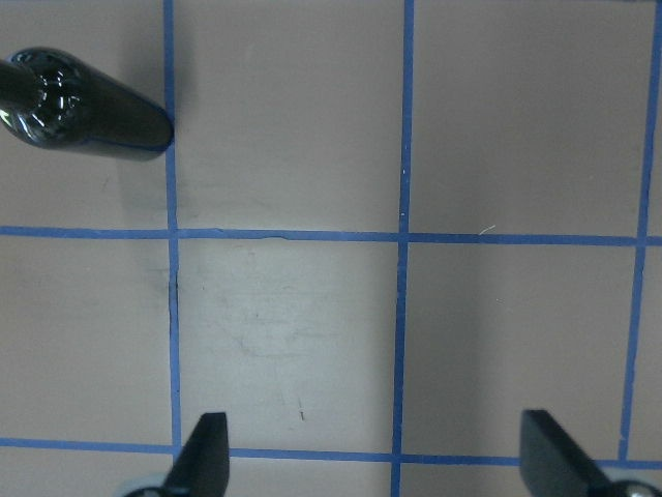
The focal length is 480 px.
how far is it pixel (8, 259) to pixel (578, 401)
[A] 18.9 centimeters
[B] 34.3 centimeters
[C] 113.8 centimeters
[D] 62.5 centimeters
[D]
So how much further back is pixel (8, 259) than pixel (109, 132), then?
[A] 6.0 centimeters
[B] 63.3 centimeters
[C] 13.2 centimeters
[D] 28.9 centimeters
[C]
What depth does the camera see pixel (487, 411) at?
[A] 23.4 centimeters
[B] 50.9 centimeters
[B]
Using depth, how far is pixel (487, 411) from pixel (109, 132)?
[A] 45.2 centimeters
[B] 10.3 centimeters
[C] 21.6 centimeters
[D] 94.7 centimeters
[A]
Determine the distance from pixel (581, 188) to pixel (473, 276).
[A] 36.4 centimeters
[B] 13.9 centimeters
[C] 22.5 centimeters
[B]
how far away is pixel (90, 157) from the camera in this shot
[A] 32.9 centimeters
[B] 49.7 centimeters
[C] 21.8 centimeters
[B]
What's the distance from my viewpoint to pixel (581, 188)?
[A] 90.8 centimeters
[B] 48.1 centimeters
[B]
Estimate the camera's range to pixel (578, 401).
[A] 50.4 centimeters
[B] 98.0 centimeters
[A]
